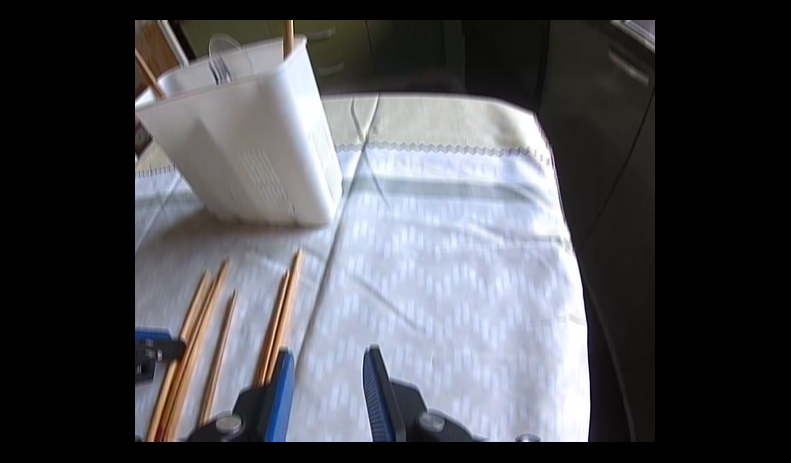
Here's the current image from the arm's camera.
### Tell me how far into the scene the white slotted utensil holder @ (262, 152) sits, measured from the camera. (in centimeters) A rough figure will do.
22 cm

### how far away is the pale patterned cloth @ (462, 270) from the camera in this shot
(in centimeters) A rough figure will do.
26 cm

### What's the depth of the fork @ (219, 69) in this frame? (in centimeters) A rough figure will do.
21 cm

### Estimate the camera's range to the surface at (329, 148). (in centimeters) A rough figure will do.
27 cm

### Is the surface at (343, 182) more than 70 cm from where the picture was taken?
No

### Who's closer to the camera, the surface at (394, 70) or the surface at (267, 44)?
The surface at (267, 44)

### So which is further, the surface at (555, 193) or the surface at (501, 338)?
The surface at (555, 193)

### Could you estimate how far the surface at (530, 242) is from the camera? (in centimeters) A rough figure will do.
27 cm

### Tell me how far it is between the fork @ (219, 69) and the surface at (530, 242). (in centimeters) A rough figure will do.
29 cm

